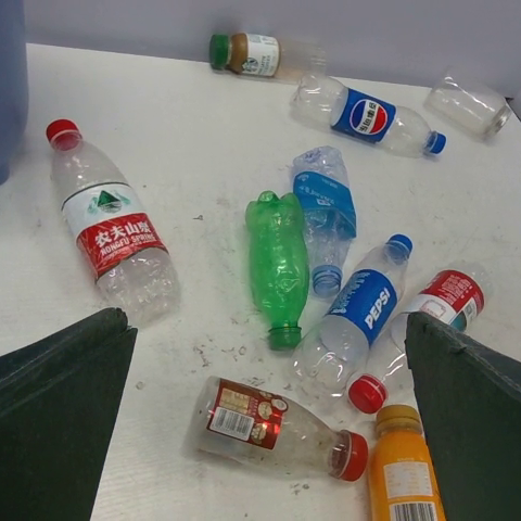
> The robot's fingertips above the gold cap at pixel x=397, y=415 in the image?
Yes.
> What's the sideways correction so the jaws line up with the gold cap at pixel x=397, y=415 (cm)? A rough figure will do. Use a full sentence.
Lining my fingers up with the gold cap at pixel x=397, y=415 takes a sideways move of 11 centimetres to the right.
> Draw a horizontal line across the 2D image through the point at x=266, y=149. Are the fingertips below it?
Yes.
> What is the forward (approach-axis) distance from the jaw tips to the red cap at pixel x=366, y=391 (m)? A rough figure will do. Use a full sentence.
Looking down the gripper's axis, the fingertips are behind the red cap at pixel x=366, y=391 by 0.10 metres.
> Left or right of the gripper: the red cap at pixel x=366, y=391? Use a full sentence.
To bring the tool in line with the red cap at pixel x=366, y=391, nudge it right.
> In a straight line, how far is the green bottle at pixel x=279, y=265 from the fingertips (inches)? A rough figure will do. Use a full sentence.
Measured at the fingertips, my distance to the green bottle at pixel x=279, y=265 is 12 inches.
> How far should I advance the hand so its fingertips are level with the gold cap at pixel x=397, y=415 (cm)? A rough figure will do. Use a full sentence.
Along the tool axis, the gold cap at pixel x=397, y=415 sits beyond the tool tip by 8 centimetres.
